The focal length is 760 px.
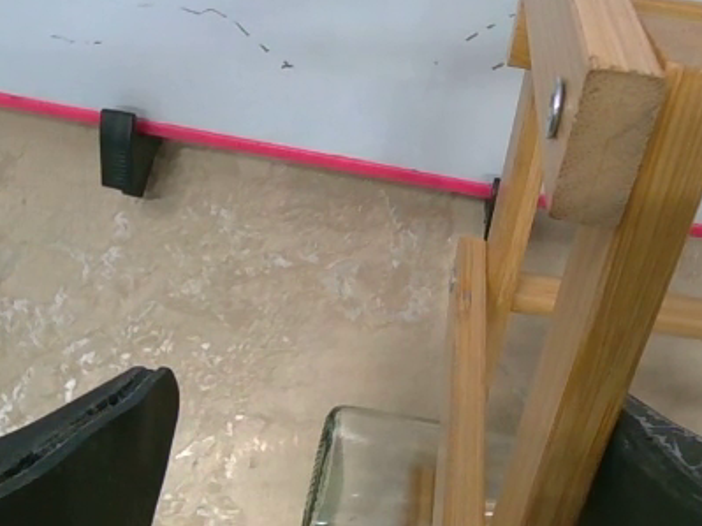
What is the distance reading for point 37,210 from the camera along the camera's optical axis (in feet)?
1.07

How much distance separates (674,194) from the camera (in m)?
0.09

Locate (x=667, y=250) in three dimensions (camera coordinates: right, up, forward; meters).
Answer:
(0.039, 0.001, 0.090)

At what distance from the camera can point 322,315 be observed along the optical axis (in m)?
0.31

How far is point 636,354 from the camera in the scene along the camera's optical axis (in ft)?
0.33

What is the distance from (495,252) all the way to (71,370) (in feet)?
0.61

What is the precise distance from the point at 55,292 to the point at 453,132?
0.578ft

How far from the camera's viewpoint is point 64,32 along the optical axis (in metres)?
0.28

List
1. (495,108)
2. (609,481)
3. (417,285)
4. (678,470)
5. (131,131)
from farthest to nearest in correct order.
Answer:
(417,285) → (131,131) → (495,108) → (609,481) → (678,470)

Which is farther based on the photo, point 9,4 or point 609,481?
point 9,4

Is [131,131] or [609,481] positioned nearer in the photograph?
[609,481]

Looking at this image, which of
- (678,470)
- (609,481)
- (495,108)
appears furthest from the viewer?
(495,108)

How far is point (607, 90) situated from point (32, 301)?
29.0 cm

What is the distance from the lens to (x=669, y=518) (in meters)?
0.09

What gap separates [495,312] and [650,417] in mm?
115

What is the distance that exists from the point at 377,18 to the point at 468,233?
10.3 cm

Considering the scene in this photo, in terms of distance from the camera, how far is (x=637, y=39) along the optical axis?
0.282 feet

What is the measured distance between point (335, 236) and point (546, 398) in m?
0.21

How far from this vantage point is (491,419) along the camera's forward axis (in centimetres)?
30.3

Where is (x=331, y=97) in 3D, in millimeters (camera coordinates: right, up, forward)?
(-7, 60, 276)

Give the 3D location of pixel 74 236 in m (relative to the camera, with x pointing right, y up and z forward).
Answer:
(-0.115, 0.011, 0.324)

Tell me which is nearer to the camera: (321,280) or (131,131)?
(131,131)

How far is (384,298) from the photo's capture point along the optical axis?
31.4 cm
